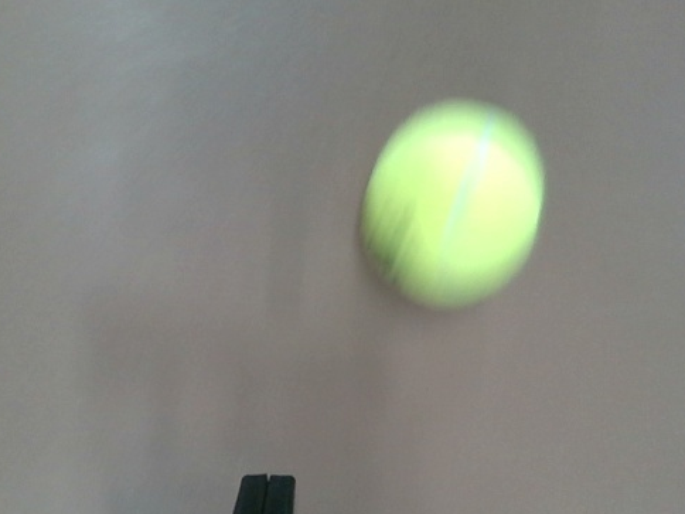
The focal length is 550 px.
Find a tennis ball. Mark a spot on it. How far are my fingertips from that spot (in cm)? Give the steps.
Where the fingertips would meet: pixel (268, 508), depth: about 16.4 cm
Tennis ball: pixel (450, 208), depth: about 22.1 cm
Forward = object depth - fingertip depth = 22.1 - 16.4 = 5.7 cm
Right of the fingertips: about 7.0 cm
Down from the fingertips: about -9.9 cm
Straight-line distance = sqrt(forward^2 + right^2 + down^2) = sqrt(5.7^2 + 7.0^2 + (-9.9)^2) = 13.4 cm
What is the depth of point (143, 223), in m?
0.234
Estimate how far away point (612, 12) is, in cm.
26.6
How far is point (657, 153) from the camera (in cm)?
27.7
